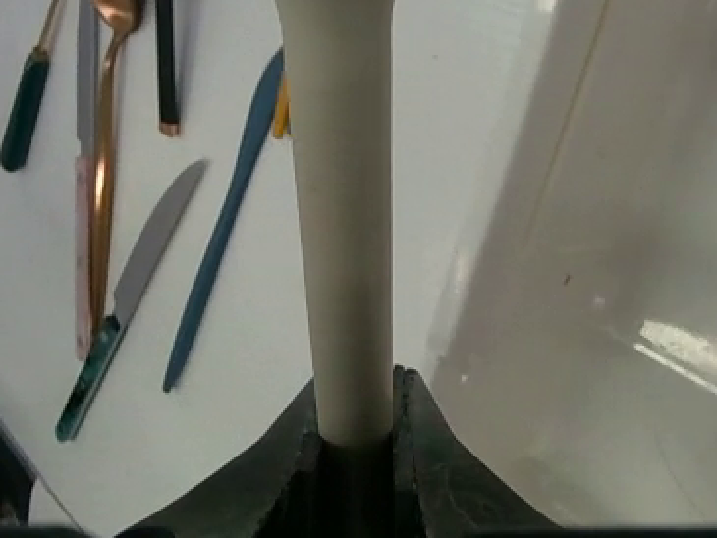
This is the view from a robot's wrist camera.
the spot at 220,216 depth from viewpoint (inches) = 13
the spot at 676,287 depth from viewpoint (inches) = 8
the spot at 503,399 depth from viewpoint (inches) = 8
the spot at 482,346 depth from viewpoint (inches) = 7
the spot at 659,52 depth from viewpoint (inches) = 7
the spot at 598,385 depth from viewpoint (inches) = 8
